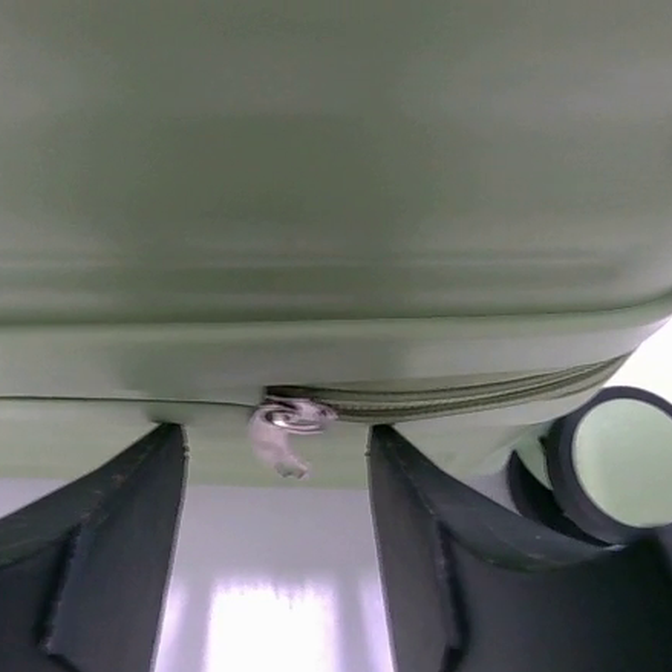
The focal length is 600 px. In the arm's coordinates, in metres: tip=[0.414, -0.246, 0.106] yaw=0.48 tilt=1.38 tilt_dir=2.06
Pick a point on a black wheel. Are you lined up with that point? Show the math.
Black wheel: pixel (629, 464)
Where the gripper would land if lowered vertically: (275, 442)
Gap right in the picture ≈ 0.121 m
Gap up in the picture ≈ 0.015 m (measured parallel to the ground, though from here the point appears below the landing spot)
Picture right, in the arm's axes = (cos(yaw), sin(yaw)) = (cos(0.48), sin(0.48)) = (0.887, 0.462)
Picture up, in the arm's axes = (-sin(yaw), cos(yaw)) = (-0.462, 0.887)
Move = gap right × picture right + gap up × picture up = 0.121 × (0.887, 0.462) + 0.015 × (-0.462, 0.887) = (0.100, 0.069) m
Goal = tip + move = (0.414, -0.246) + (0.100, 0.069) = (0.514, -0.177) m
Distance to move = √(0.100² + 0.069²) = 0.121 m
Lined up (within 0.02 m)? 0.121 ≥ 0.02, so no
